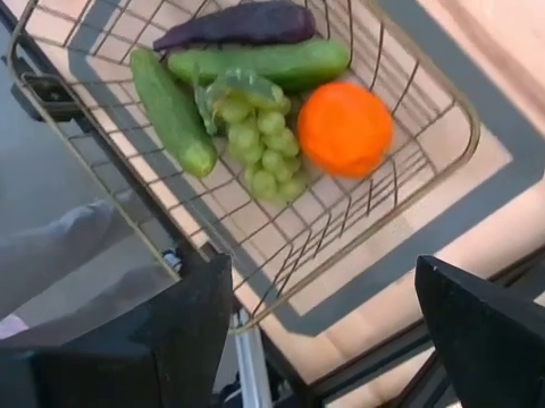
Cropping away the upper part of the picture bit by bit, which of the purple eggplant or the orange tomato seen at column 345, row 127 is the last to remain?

The orange tomato

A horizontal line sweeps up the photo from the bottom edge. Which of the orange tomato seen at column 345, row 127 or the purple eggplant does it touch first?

The orange tomato

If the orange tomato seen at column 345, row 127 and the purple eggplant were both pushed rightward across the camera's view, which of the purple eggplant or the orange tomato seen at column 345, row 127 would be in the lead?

The orange tomato

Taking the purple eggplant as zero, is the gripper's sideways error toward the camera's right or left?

Right

